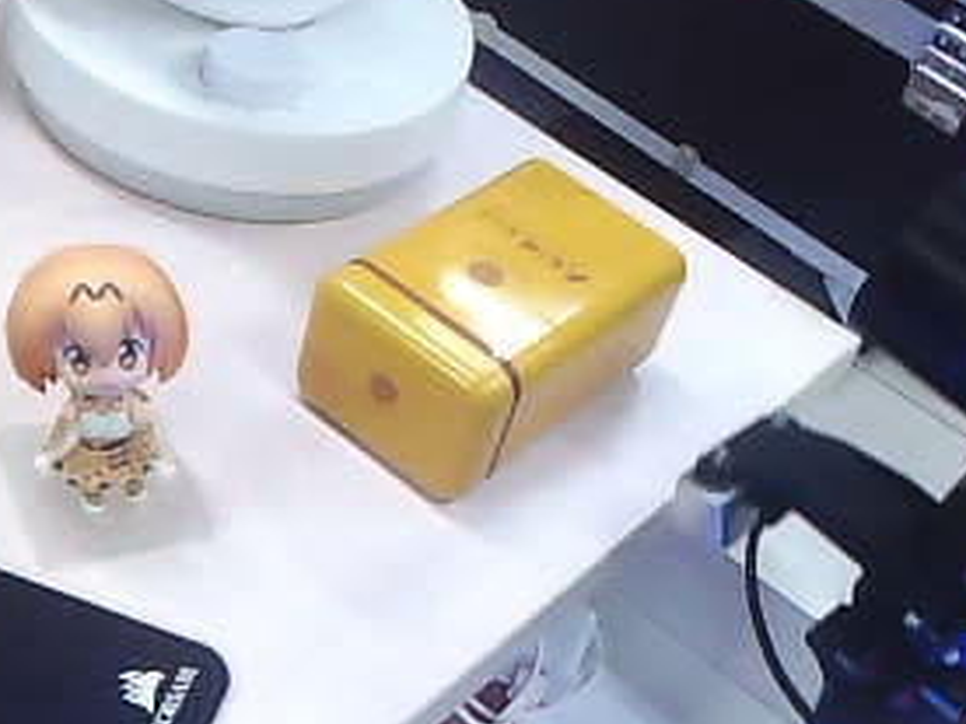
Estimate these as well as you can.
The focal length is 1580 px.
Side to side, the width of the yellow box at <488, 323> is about 9cm.
